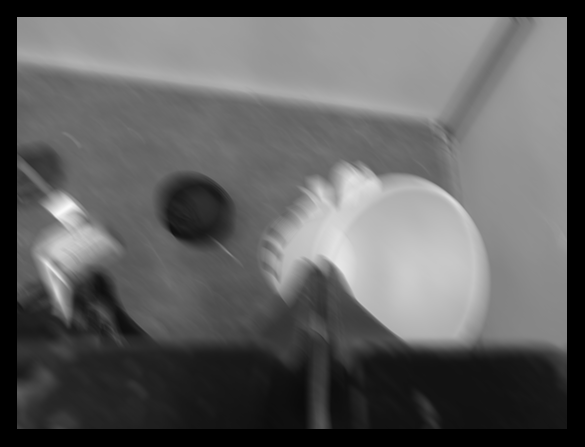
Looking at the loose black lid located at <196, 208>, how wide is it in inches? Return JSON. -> {"answer_in": 3.6}
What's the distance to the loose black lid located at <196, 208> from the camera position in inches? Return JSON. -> {"answer_in": 21.5}
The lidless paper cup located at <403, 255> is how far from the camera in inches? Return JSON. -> {"answer_in": 7.9}
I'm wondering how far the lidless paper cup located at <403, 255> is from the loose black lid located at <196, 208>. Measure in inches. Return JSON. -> {"answer_in": 16.3}
